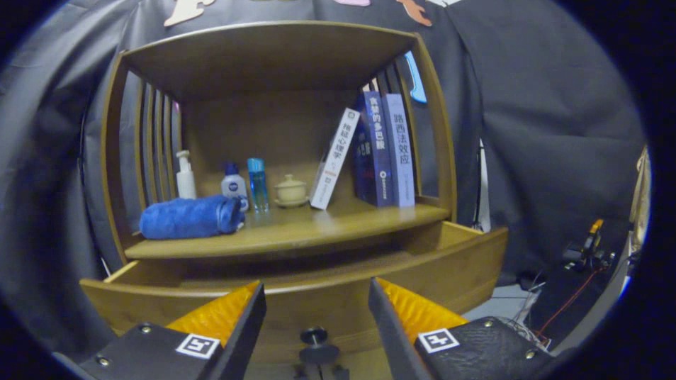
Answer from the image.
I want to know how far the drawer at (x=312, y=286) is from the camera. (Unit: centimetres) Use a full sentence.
The drawer at (x=312, y=286) has a depth from the camera of 18.9 centimetres.
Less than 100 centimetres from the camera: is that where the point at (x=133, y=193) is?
yes
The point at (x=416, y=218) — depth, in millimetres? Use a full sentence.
From where the picture was taken, the point at (x=416, y=218) is about 346 millimetres away.
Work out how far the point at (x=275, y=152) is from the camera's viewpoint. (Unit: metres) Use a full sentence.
The distance from the camera to the point at (x=275, y=152) is 0.621 metres.
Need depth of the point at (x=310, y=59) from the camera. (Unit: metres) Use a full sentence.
The point at (x=310, y=59) is at a depth of 0.432 metres.
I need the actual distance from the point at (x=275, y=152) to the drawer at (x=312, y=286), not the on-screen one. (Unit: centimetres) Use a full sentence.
The drawer at (x=312, y=286) lies at a distance from the point at (x=275, y=152) of about 50.7 centimetres.
